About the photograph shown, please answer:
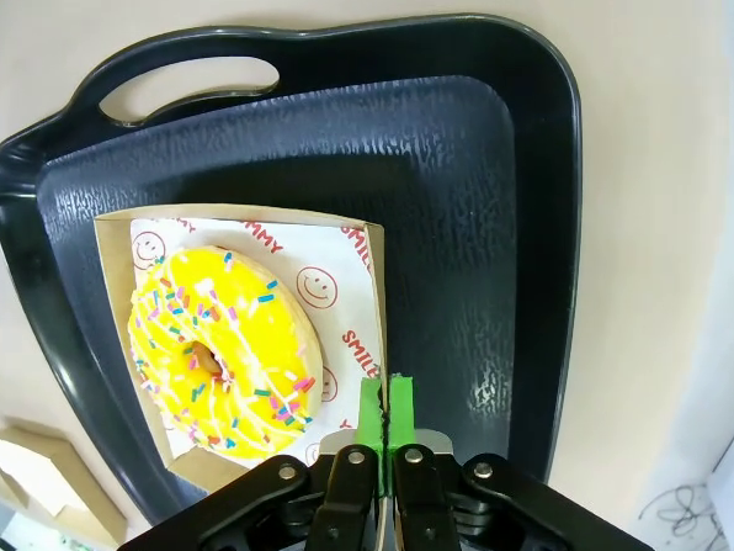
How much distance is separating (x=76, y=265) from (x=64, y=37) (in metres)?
0.124

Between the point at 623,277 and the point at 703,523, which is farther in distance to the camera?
the point at 703,523

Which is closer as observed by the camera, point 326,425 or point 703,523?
point 326,425

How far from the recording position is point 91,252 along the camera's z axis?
0.210 metres

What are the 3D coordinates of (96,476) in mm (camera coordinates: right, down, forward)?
(-251, 183, 331)

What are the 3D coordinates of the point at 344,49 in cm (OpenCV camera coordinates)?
(-0.8, -7.5, 13.7)

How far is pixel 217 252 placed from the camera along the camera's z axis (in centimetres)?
14.7

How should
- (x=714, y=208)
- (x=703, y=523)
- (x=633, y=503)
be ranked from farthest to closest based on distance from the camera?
(x=703, y=523), (x=633, y=503), (x=714, y=208)

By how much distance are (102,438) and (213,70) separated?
246 millimetres

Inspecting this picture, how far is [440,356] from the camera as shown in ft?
0.657

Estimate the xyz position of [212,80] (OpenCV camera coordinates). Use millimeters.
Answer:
(-63, -78, 162)

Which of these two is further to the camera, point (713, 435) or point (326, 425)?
point (713, 435)

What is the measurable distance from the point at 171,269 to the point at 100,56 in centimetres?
11.4

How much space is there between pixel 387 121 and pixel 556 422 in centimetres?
14.3

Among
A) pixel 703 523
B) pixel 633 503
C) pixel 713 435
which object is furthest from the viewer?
pixel 703 523

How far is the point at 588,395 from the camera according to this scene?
19.9 centimetres

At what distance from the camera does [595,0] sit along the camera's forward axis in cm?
12.6

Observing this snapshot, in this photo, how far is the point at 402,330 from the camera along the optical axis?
0.197m

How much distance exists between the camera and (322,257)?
146 mm

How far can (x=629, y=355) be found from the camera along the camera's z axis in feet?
0.610

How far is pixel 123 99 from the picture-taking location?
0.166m

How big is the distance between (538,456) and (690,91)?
0.176 m

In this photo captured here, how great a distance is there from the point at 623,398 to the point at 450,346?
0.324ft
